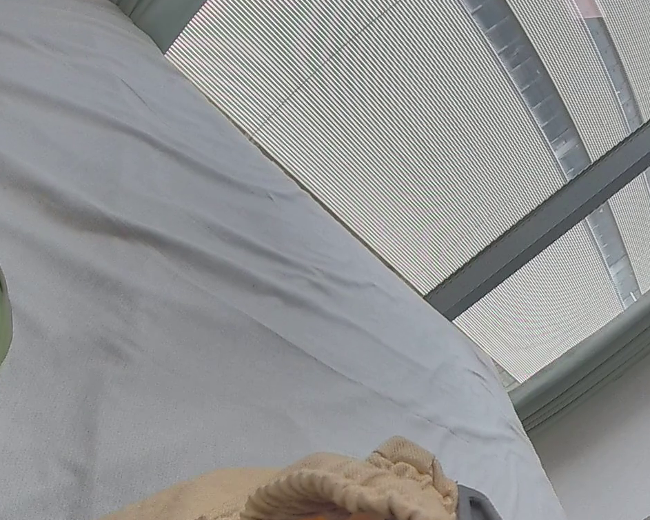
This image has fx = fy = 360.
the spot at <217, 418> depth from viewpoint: 36 cm
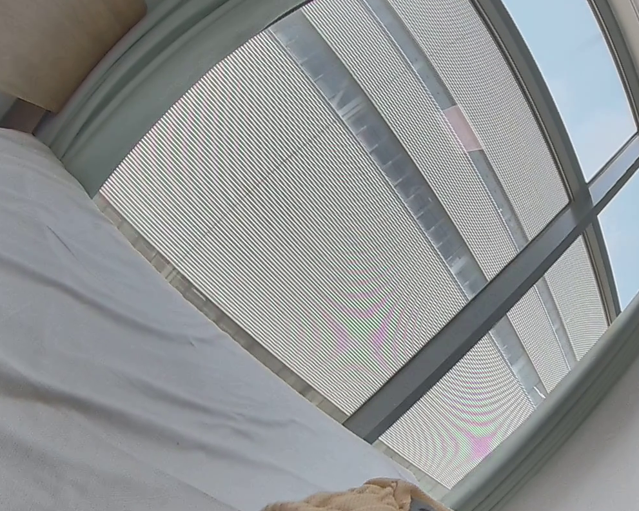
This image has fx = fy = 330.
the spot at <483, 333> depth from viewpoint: 133 cm
